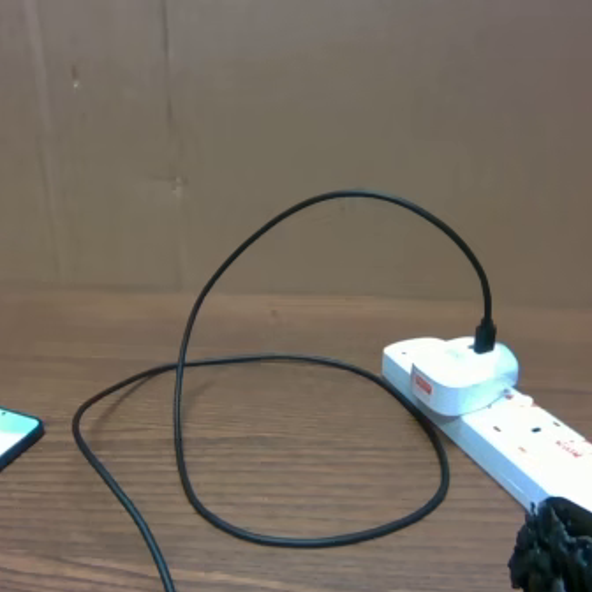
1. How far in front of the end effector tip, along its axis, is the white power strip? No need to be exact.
0.20 m more.
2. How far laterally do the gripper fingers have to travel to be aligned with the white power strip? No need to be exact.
Maybe 0.17 m right.
